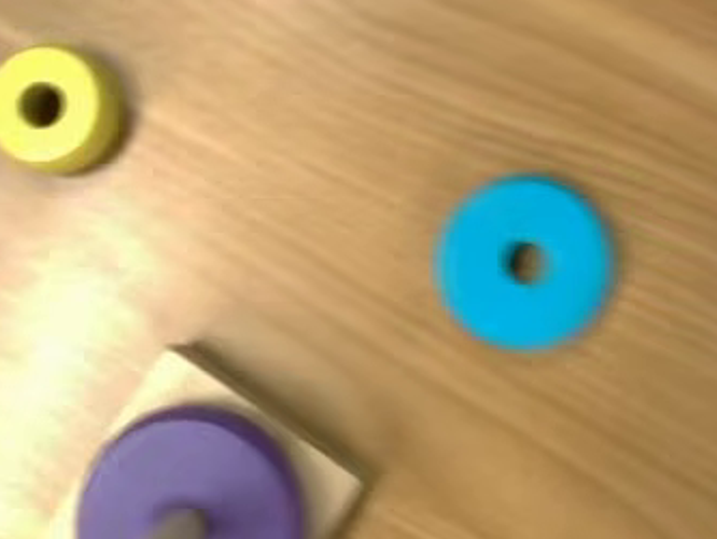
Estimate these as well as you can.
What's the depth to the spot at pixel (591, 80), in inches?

Roughly 12.2 in from the viewpoint.

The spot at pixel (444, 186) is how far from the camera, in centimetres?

It's roughly 31.4 cm from the lens.

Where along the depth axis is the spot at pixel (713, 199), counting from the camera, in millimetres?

I'd estimate 307 mm.

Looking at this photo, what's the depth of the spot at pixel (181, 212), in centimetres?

The spot at pixel (181, 212) sits about 32.1 cm away.

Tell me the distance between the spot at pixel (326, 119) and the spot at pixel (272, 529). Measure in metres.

Just about 0.147 m.

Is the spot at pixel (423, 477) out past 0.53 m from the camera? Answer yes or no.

No

